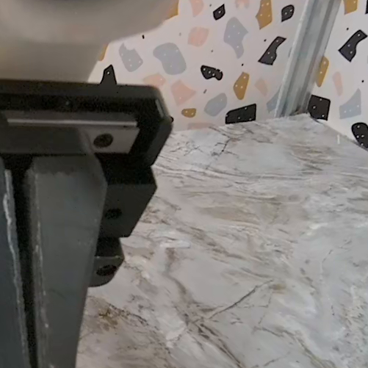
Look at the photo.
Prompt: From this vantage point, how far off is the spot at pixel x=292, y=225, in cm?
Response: Close to 60.6 centimeters.

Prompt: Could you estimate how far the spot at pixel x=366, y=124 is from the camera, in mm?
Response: Somewhere near 859 millimeters.

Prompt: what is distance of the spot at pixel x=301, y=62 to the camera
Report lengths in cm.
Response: I'd say 91.4 centimeters.

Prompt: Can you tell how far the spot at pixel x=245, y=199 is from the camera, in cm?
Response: Approximately 64.3 centimeters.

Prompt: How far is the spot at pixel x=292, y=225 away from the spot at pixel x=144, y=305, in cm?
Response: Estimated: 22.0 centimeters.

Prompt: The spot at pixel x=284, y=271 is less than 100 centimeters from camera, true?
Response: Yes.

